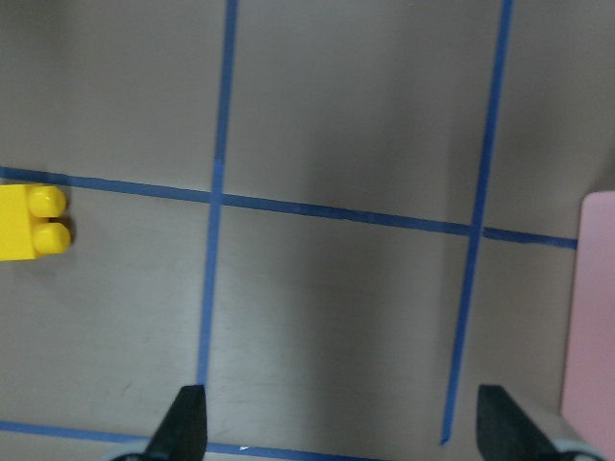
Relative to where the hand is now, is the yellow block left or right?
a: left
b: right
-> a: left
How far does the arm still need to advance before the fingertips are even with the yellow block?
a: 43.5 cm
b: 9.9 cm
c: 20.8 cm
-> c: 20.8 cm
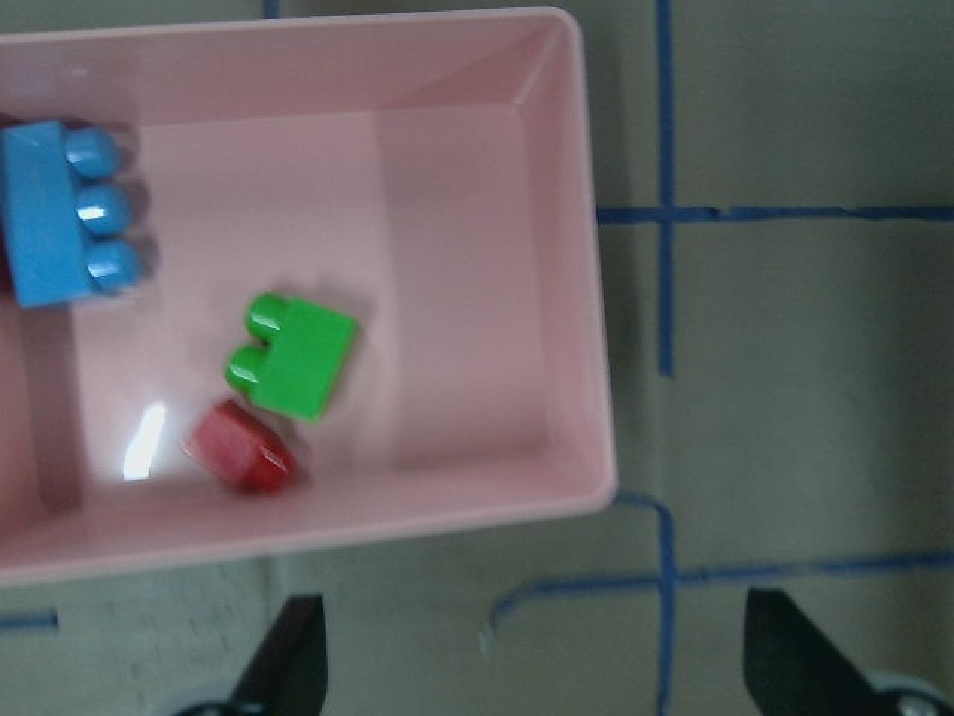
Relative to where the hand is now, is the green block near x=286, y=376 left or right?
a: left
b: right
-> a: left
How far does the arm still need to advance before the fingertips are even with the green block near x=286, y=376?
a: 43.3 cm
b: 22.4 cm
-> b: 22.4 cm
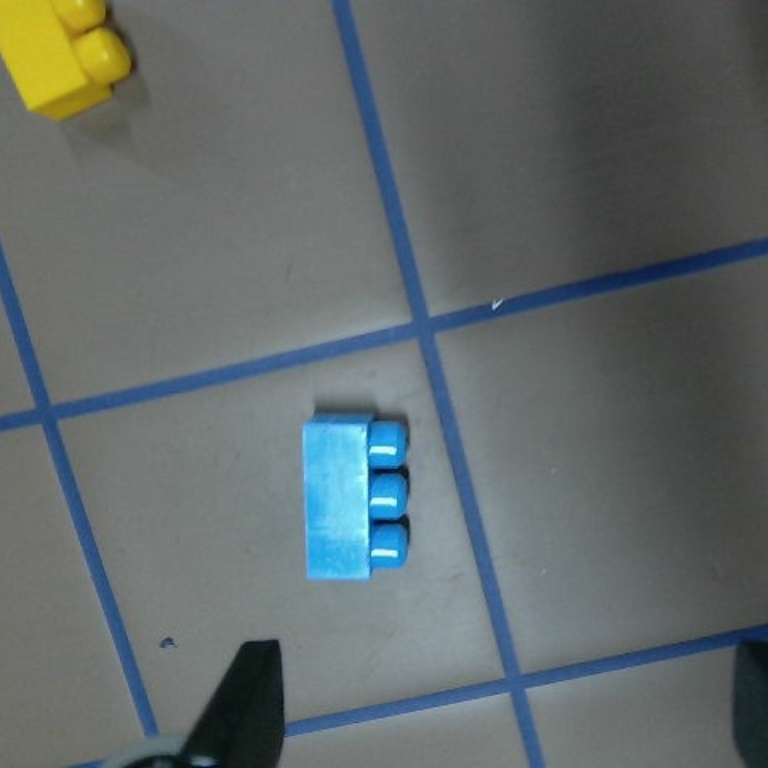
Relative to where the hand is now, is the yellow block near x=64, y=60 left or right?
a: right
b: left
-> b: left
How far does the arm still need to advance before the fingertips are even with the blue block near x=352, y=452?
a: 74.7 cm
b: 44.3 cm
c: 26.3 cm
-> c: 26.3 cm
